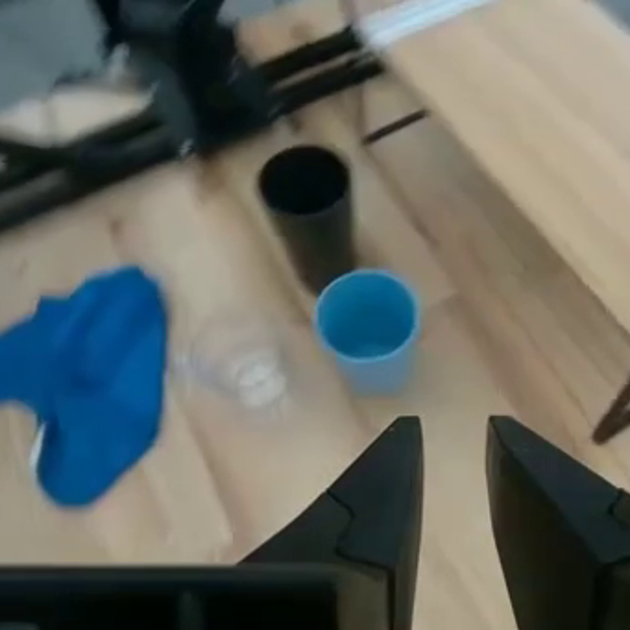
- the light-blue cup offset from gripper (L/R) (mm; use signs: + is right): -46
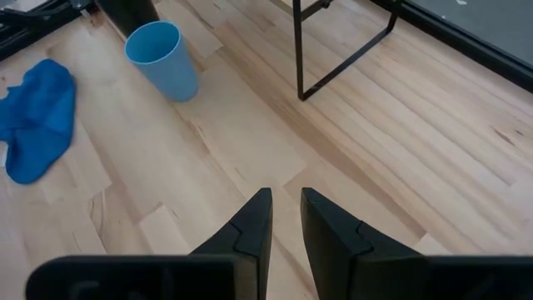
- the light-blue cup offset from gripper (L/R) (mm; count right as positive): -177
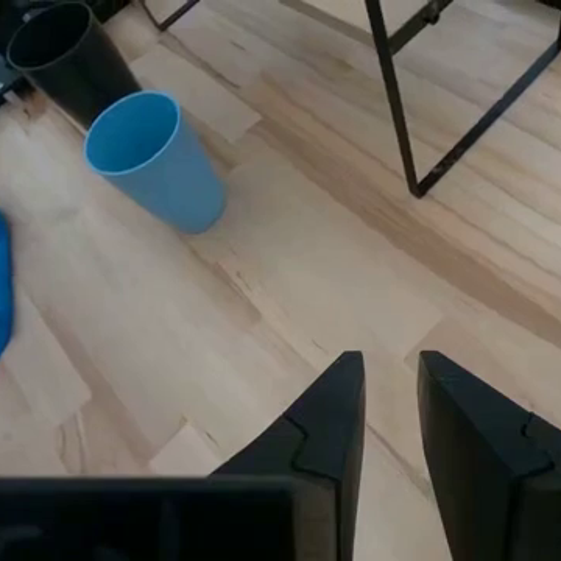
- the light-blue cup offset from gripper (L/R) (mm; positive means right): -145
